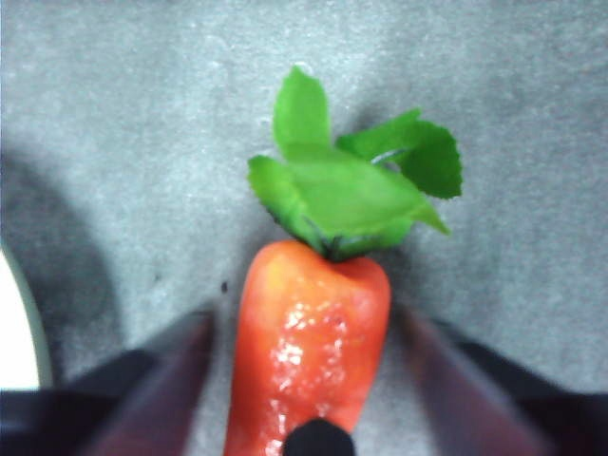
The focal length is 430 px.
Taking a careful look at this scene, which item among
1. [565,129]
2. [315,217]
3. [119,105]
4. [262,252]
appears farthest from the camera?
[119,105]

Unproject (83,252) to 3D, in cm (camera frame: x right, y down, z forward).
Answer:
(-8.1, 0.9, 15.4)

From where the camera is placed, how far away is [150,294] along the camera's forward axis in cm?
14.7

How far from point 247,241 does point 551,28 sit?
0.407 ft

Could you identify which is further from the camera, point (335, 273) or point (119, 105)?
point (119, 105)

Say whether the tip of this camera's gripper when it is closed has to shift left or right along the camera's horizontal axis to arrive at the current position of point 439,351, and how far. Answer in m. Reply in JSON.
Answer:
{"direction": "right", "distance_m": 0.031}

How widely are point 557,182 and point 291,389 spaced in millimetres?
102

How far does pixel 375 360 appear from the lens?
0.357 ft

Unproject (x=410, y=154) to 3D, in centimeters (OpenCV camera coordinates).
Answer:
(2.8, -2.0, 12.0)

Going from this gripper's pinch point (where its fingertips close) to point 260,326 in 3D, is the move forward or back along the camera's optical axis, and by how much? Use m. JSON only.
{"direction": "back", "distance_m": 0.028}

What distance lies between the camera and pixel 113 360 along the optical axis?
0.298ft

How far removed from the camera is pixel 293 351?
0.101 m

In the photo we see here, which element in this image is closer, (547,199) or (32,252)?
(547,199)

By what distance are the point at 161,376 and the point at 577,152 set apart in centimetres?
13.5

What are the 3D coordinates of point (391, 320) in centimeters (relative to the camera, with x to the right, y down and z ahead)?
(2.5, 3.0, 13.5)

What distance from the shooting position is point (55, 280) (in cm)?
15.3

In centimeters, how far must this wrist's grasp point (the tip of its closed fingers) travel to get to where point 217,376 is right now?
3.9

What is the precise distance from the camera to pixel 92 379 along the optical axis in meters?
0.083

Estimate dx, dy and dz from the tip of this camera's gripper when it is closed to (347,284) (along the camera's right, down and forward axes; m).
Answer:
(0.009, -0.012, -0.032)

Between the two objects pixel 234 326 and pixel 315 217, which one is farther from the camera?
pixel 234 326

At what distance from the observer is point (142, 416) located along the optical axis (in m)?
0.083

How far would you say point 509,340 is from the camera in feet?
0.424

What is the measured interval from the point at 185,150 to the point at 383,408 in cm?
10.9

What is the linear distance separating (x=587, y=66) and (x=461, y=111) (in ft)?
0.139

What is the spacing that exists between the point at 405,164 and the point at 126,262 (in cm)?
10.0

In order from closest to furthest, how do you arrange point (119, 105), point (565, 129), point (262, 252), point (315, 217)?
point (315, 217), point (262, 252), point (565, 129), point (119, 105)

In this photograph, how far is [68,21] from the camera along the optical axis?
0.557ft
